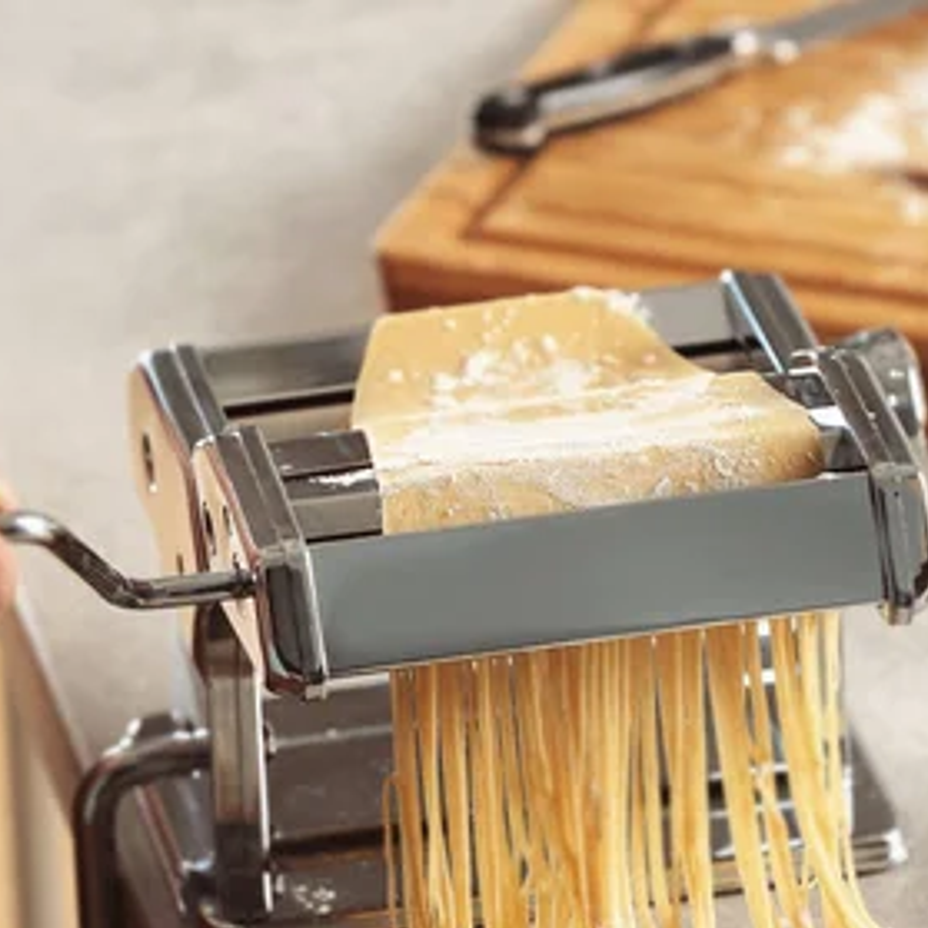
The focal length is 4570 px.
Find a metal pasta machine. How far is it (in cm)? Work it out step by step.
Position in the image: (434, 600)
Opposite edges: (81, 793), (919, 400)
Span in pixels = sqrt((919 - 81)^2 + (793 - 400)^2) = 926 px
Actual span: about 24.5 cm
Depth = focal length * actual span / span in pixels = 4570 * 24.5 / 926 = 120.9 cm
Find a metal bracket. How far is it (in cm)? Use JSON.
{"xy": [108, 869], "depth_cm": 131.4}
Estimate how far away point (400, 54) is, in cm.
190.4
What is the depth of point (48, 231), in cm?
174.6
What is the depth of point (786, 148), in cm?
167.7
